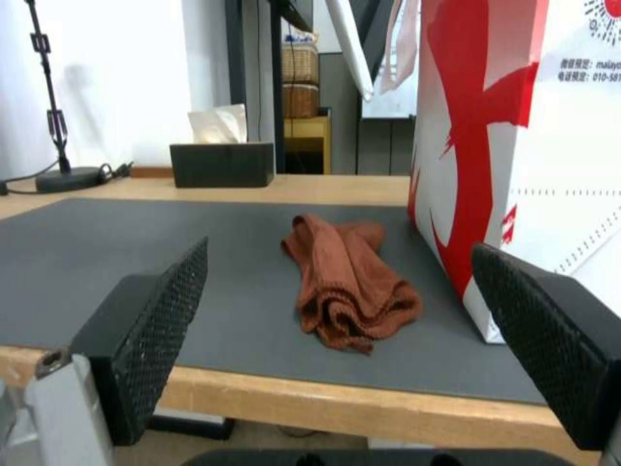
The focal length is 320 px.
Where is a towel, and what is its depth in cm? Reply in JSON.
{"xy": [354, 301], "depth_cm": 27.0}
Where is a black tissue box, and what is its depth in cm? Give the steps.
Position in the image: (201, 166)
Edge pixels: (172, 165), (273, 165)
Size in the image = 273 - 172 = 101 px
Real size ~ 24.4 cm
Depth = focal length * real size / size in the image = 320 * 24.4 / 101 = 77.3 cm
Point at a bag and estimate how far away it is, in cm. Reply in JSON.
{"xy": [516, 164], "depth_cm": 22.6}
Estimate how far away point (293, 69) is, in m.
2.209
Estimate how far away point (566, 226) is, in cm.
23.9
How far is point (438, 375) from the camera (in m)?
0.233
